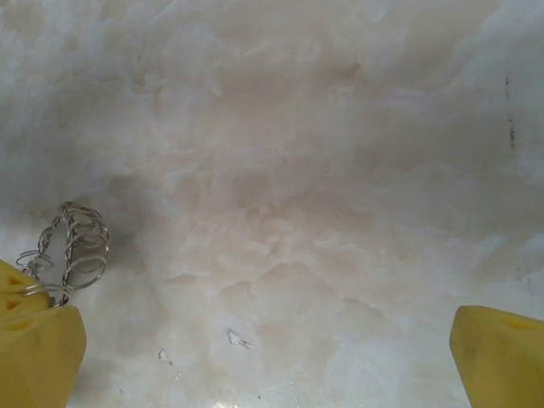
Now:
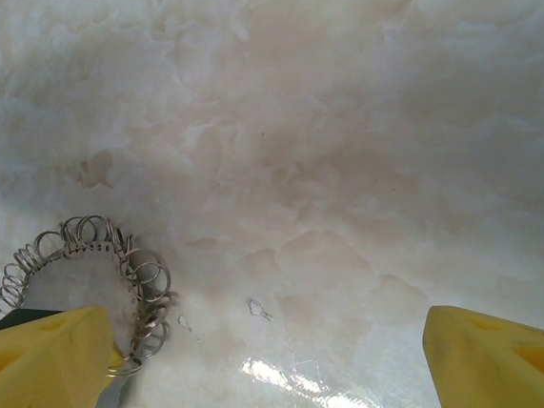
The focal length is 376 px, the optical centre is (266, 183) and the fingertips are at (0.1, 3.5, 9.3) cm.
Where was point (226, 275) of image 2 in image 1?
[205, 308]
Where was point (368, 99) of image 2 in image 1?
[327, 148]
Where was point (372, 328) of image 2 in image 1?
[339, 347]
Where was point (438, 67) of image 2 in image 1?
[383, 122]
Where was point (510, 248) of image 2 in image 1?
[447, 270]
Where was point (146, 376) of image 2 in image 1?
out of view
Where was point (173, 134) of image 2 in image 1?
[153, 179]
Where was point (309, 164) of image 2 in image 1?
[279, 204]
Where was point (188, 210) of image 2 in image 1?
[167, 248]
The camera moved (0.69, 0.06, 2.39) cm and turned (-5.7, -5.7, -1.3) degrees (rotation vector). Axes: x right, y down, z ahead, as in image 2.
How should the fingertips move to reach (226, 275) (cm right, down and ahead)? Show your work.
Same point in image 1: (205, 308)
Lens distortion: small
With the camera's turn undone = (205, 308) rotated by (5.7, 5.7, 1.3) degrees = (242, 266)
Shift in x = 242 - 226 = 16 px
Pixels from centre = 242 - 266 = -24 px
Depth = (focal length * move right - pixels from centre * move ahead) / shift = (376 * 0.69 - (-24) * 2.39) / 16 = (259.44 - (-57.36)) / 16 = 316.8 / 16 = 19.8 cm
Right of the camera = (x - centre x) * depth / focal length = (226 - 266) * 19.8 / 376 = -2.1 cm
Down from the camera = (y - centre y) * depth / focal length = (275 - 183) * 19.8 / 376 = 4.8 cm
From the fingertips = (right, down, depth) - fingertips = (-2.1, 4.8, 19.8) - (0.1, 3.5, 9.3) = (-2.2, 1.3, 10.5) cm
Is that point where the fingertips would close? no
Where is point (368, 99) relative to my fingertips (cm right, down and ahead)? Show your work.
Same point in image 1: (327, 148)
Lens distortion: small, but the point shifts too little to triangulate reliably
Estimated depth: about 16.5 cm
Right of the camera = (x - centre x) * depth / focal length = (368 - 266) * 16.5 / 376 = 4.5 cm
Down from the camera = (y - centre y) * depth / focal length = (99 - 183) * 16.5 / 376 = -3.7 cm
From the fingertips = (right, down, depth) - fingertips = (4.5, -3.7, 16.5) - (0.1, 3.5, 9.3) = (4.4, -7.2, 7.2) cm
Is that point where the fingertips would close? no
